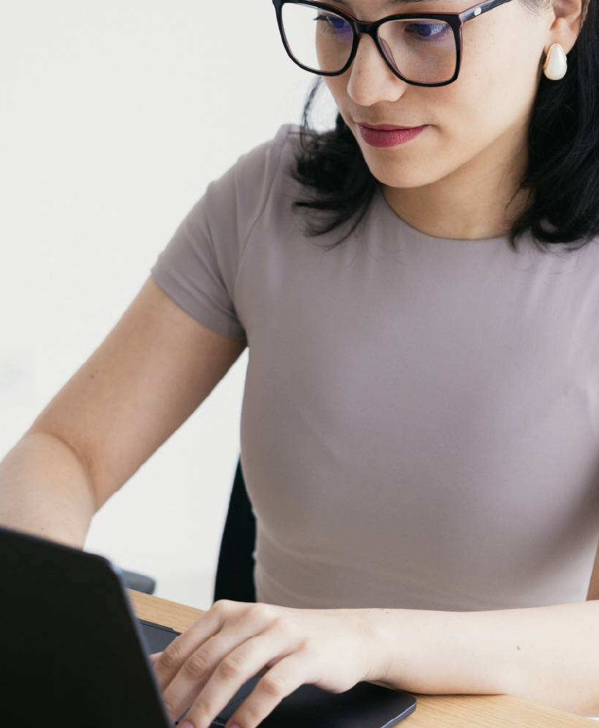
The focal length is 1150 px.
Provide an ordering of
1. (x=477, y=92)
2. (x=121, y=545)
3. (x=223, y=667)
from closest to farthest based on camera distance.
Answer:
(x=223, y=667) → (x=477, y=92) → (x=121, y=545)

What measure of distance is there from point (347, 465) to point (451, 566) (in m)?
0.14

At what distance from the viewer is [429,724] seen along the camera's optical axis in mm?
776

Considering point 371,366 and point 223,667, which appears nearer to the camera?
point 223,667

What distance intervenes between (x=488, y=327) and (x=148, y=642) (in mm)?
475

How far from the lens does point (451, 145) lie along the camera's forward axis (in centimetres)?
104

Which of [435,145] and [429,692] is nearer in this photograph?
[429,692]

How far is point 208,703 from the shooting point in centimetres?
69

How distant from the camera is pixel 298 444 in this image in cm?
118

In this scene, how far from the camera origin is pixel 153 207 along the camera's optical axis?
225cm

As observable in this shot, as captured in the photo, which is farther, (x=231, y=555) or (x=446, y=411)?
(x=231, y=555)

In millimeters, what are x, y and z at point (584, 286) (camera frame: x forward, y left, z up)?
(1110, -273, 74)

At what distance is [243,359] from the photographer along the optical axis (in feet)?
7.85

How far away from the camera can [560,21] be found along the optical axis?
42.9 inches

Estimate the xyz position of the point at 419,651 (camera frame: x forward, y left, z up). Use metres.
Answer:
(0.80, -0.08, -0.20)

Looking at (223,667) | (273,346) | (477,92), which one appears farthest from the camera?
(273,346)

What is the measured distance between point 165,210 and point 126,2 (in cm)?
40

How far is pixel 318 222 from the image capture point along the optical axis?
1.23 meters

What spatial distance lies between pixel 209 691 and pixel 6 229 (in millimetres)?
1596

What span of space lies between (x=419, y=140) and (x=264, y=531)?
46 centimetres

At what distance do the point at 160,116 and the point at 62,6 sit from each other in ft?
0.89

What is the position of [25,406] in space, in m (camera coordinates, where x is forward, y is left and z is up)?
(2.27, 0.54, -0.09)

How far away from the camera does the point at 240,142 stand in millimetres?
2290
